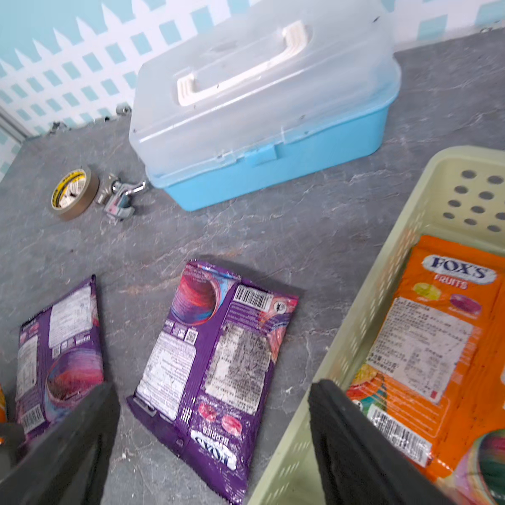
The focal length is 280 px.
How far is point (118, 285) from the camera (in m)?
0.39
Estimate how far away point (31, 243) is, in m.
0.52
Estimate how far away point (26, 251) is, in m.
0.51
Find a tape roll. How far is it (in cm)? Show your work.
Position in the image: (77, 188)
Edges: (57, 215), (91, 172)
Apparent span = sqrt((91 - 57)^2 + (215 - 172)^2) = 55 px
Real span: about 9.1 cm
Distance from the camera = focal length * real span / apparent span = 280 * 9.1 / 55 = 46.3 cm
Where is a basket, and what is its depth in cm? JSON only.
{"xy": [481, 190], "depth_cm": 20.1}
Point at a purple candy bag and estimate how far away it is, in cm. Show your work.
Position in the image: (198, 398)
Edges: (150, 355), (265, 400)
Apparent span = sqrt((265 - 150)^2 + (400 - 355)^2) = 123 px
Real span: about 12.3 cm
Distance from the camera = focal length * real span / apparent span = 280 * 12.3 / 123 = 28.0 cm
